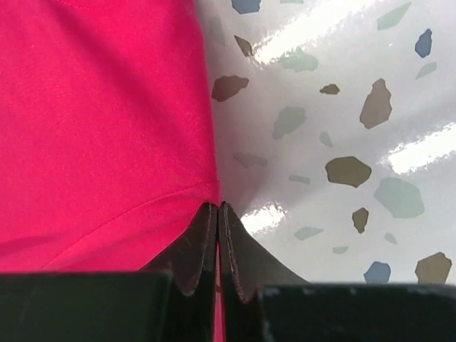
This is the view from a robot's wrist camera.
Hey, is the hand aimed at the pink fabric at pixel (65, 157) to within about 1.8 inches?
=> no
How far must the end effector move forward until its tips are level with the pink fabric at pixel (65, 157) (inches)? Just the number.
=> 2.7
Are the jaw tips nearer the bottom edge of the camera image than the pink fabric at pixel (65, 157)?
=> yes
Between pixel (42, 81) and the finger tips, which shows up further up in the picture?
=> pixel (42, 81)
